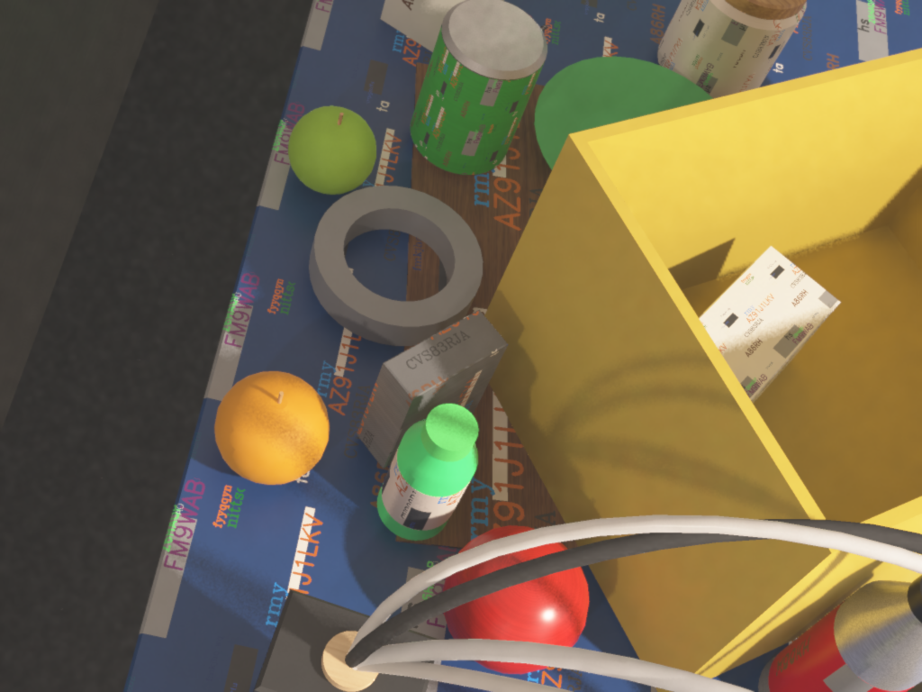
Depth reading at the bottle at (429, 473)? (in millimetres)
778 mm.
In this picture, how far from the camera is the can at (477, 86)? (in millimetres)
922 mm.
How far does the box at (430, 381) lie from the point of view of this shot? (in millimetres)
798 mm.
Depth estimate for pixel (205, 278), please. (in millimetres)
1942 mm.
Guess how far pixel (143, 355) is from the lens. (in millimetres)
1854 mm.
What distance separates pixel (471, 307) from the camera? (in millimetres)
943 mm.
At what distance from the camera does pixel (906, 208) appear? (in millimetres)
1055 mm.
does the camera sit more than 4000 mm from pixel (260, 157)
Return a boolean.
False
